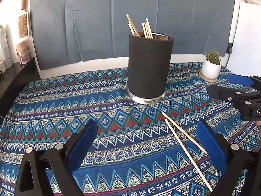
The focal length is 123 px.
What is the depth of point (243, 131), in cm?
23.6
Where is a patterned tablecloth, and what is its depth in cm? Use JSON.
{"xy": [67, 99], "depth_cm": 29.0}
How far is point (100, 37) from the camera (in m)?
0.46
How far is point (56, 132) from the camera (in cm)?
20.1
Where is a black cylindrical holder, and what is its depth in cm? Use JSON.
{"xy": [150, 68], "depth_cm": 26.7}
